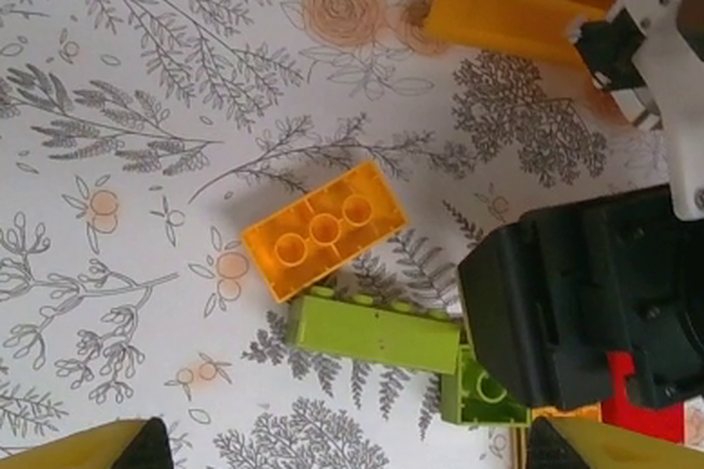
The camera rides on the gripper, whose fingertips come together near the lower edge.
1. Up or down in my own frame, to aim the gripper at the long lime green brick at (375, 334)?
For pointing at the long lime green brick at (375, 334), the required vertical shift in the gripper frame is down.
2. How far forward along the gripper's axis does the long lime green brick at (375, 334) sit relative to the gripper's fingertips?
Depth-wise, along the approach, the long lime green brick at (375, 334) lies in front of the fingers by 149 millimetres.
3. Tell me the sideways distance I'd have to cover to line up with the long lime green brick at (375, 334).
The horizontal offset in the image from the tool tip to the long lime green brick at (375, 334) is 13 millimetres right.
